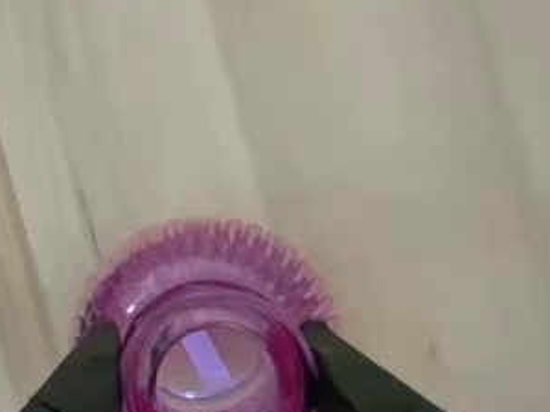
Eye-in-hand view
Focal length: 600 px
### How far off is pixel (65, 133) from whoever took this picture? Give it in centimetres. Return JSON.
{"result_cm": 23.3}

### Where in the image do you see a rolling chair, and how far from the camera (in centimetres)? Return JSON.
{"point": null, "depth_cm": null}

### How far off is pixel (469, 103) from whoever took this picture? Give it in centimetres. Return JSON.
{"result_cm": 24.4}

